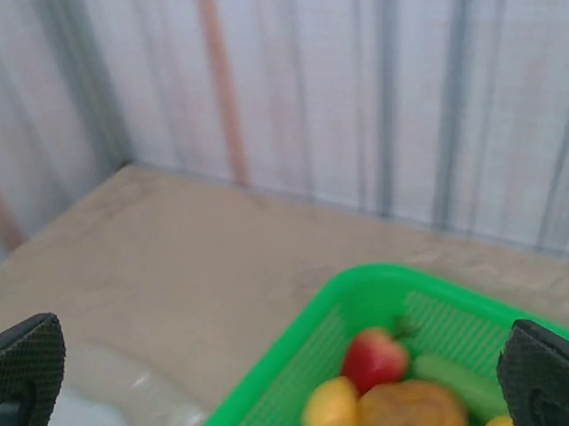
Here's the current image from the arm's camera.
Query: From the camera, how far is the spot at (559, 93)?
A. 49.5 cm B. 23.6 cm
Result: A.
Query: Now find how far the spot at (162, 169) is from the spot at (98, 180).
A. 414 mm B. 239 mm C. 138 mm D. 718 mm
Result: C.
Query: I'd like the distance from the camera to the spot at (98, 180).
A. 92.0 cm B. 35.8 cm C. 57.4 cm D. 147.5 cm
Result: A.
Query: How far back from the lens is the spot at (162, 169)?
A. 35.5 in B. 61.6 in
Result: A.
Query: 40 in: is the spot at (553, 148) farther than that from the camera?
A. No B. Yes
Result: A.
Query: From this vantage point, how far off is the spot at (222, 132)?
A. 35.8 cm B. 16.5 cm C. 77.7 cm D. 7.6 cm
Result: C.
